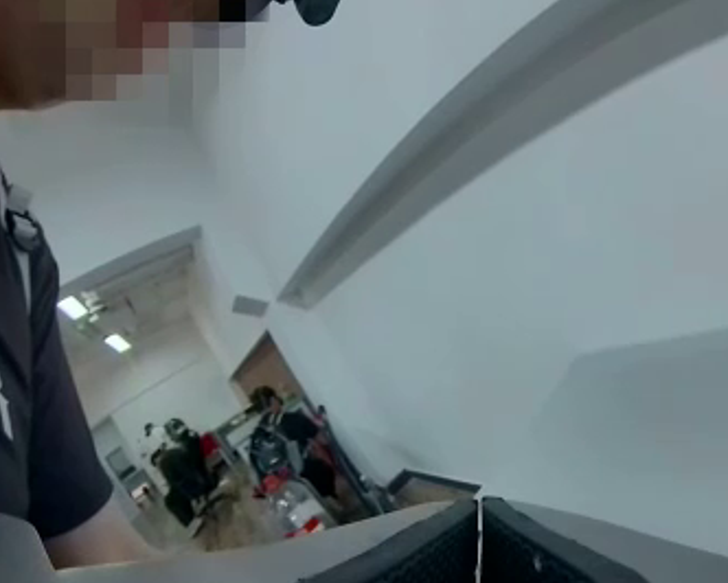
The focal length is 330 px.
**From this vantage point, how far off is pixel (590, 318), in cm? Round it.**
It's roughly 65 cm from the lens.

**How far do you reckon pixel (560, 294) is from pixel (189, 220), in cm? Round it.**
Somewhere around 174 cm.

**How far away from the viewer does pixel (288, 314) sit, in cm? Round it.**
The depth is 175 cm.

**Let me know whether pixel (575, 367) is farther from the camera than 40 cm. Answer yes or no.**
yes

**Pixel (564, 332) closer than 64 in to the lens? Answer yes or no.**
yes

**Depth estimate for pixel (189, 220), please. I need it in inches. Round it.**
About 68 in.

